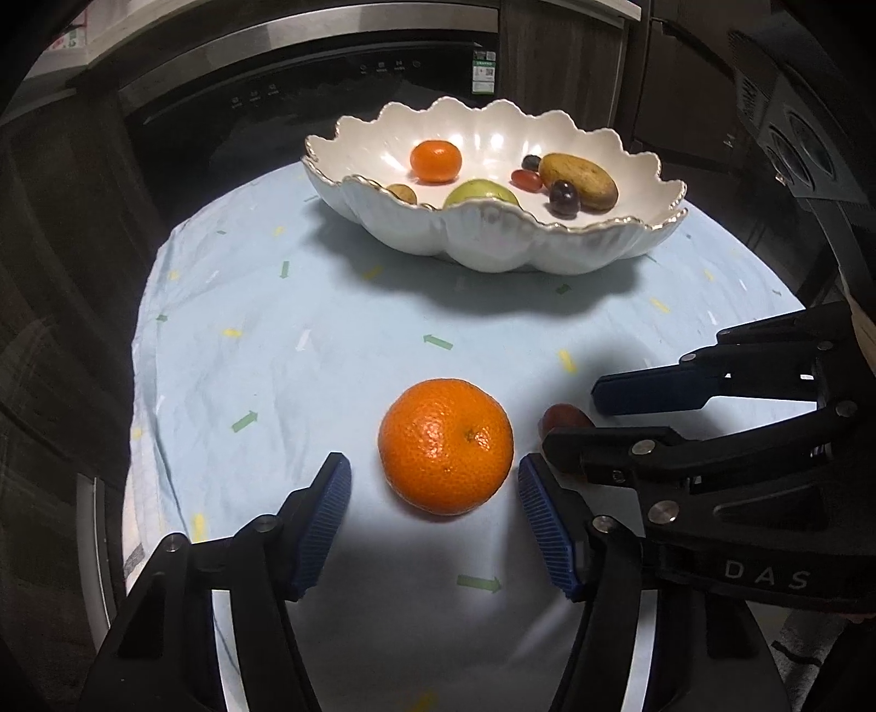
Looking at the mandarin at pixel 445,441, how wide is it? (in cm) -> 4.3
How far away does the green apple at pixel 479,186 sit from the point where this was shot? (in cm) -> 16.9
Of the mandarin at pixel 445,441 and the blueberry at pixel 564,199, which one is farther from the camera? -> blueberry
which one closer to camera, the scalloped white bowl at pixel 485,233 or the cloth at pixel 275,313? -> scalloped white bowl
